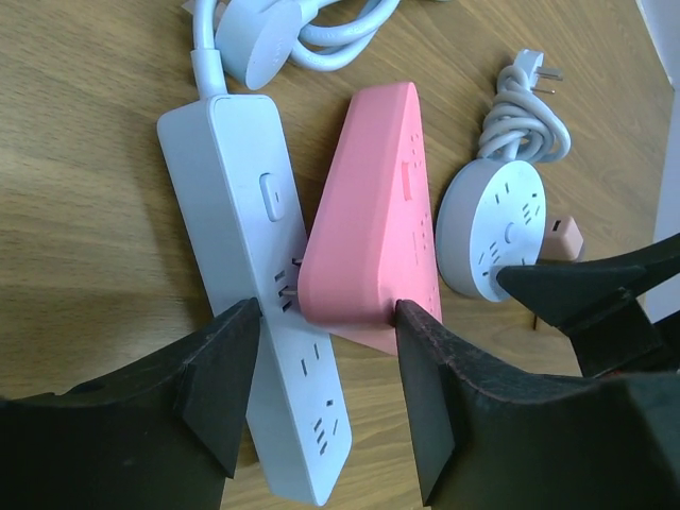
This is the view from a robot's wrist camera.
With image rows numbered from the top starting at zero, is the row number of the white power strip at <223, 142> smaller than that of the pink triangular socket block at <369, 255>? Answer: yes
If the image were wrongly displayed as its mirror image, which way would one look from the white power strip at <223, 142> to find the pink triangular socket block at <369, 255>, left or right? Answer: left
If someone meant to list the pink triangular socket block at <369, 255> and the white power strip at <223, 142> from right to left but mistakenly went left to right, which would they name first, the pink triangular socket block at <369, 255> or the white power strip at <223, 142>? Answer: the white power strip
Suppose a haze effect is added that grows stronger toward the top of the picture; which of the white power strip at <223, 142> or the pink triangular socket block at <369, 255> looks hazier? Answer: the white power strip
